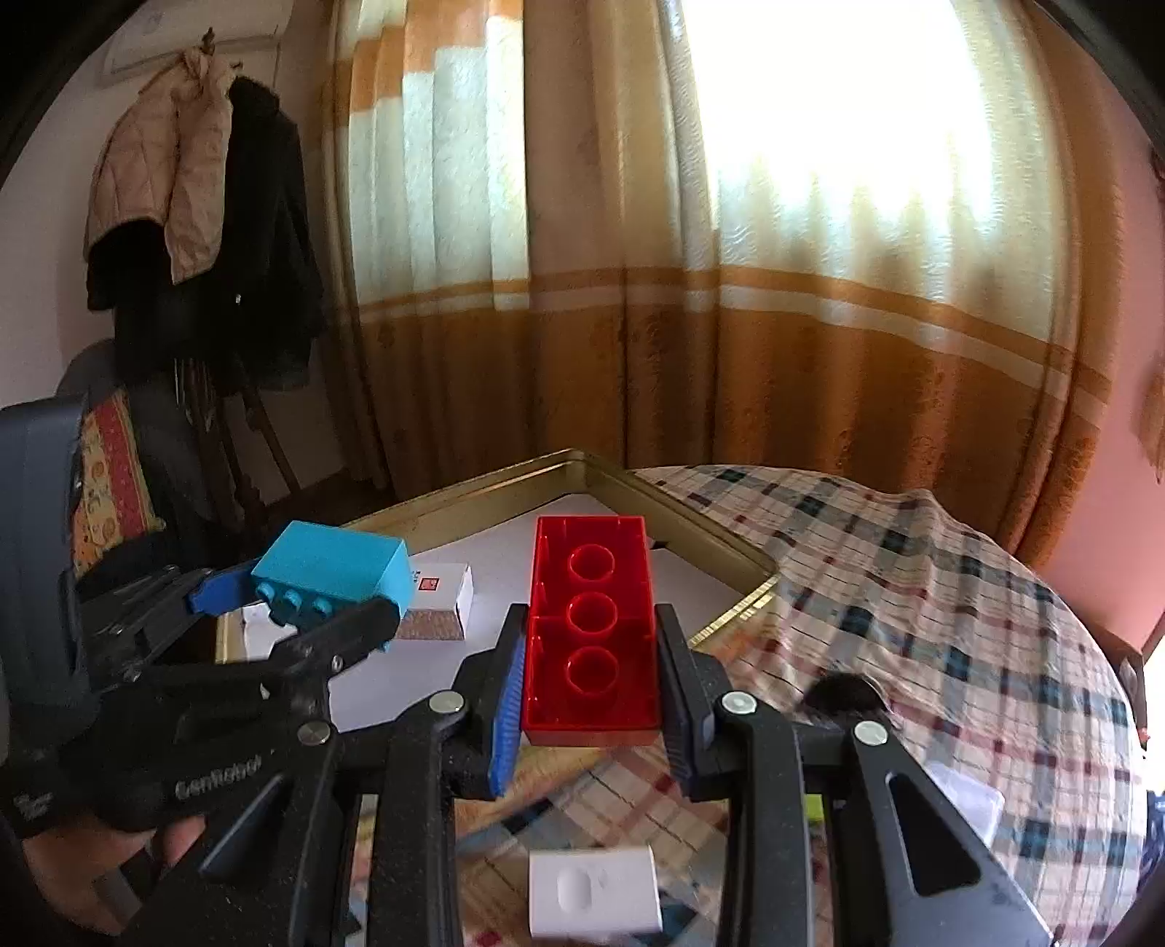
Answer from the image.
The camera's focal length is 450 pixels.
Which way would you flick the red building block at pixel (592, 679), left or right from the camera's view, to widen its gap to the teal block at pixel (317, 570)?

Right.

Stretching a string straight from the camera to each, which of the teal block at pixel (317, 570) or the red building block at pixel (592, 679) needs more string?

The teal block.

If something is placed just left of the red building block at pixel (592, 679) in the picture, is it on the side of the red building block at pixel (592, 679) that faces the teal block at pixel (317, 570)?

Yes.

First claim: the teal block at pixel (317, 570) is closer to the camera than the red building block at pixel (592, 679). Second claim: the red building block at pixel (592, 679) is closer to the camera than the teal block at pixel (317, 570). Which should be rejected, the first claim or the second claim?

The first claim.

